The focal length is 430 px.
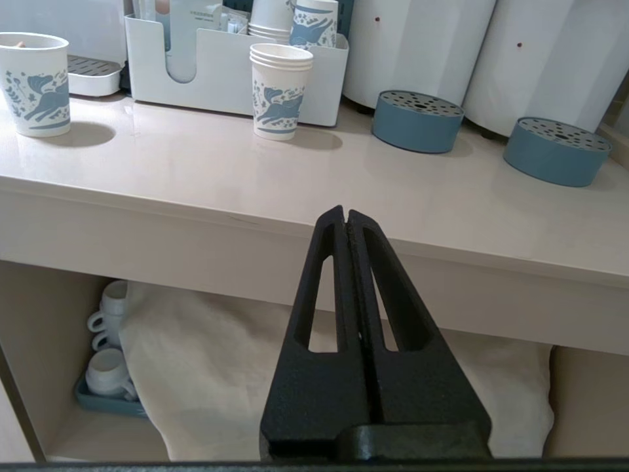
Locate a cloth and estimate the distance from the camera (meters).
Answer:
(230, 366), 0.668 meters

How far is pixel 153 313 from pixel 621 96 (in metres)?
0.883

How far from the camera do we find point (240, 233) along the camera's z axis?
0.386m

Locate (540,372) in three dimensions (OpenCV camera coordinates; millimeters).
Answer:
(367, 221, 696)

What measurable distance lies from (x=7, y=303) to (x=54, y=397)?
0.223 metres

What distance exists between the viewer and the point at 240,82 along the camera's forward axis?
1.830 ft

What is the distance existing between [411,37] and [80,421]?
0.794 metres

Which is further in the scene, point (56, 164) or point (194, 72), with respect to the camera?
point (194, 72)

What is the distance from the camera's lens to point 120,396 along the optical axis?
710 mm

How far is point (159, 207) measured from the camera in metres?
0.376

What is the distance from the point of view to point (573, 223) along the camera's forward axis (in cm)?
45.7

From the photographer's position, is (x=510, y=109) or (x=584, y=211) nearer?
(x=584, y=211)

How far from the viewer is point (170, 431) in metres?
0.654

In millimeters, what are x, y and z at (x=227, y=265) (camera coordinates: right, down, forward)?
(-84, 28, 411)

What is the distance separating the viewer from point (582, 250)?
1.342ft

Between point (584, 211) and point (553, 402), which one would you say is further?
point (553, 402)

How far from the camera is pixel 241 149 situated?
1.623 feet

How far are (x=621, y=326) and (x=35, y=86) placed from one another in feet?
2.030
